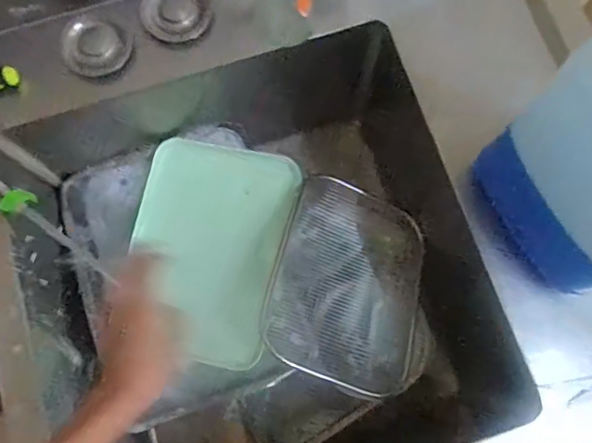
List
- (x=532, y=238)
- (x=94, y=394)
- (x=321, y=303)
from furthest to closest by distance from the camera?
(x=321, y=303) → (x=532, y=238) → (x=94, y=394)

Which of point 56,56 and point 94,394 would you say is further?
point 56,56

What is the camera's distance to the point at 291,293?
757 millimetres

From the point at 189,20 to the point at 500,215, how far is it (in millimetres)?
433

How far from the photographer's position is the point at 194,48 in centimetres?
68.6

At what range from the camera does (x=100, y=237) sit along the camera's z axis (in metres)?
0.83

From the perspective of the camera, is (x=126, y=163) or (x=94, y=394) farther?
(x=126, y=163)

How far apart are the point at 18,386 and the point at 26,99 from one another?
34.7 centimetres

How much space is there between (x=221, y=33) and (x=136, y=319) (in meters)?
0.37

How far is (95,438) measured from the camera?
0.47 m

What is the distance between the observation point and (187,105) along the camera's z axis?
82.5 centimetres

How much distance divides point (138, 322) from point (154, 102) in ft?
1.24

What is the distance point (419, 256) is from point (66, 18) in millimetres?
579

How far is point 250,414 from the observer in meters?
0.81

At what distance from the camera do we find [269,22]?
2.154ft

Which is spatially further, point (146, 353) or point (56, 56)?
point (56, 56)

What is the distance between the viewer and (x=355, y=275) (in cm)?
81.9

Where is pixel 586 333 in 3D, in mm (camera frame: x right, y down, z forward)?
(328, 127, 608)

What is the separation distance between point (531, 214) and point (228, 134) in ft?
1.53

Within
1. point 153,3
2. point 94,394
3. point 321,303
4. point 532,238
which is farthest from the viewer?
point 321,303

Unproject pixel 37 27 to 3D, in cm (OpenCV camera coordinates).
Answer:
(-31.6, -23.8, 67.1)

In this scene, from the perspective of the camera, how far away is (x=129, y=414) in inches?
19.73

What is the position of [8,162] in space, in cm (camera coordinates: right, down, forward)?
(-39.7, -8.1, 75.8)
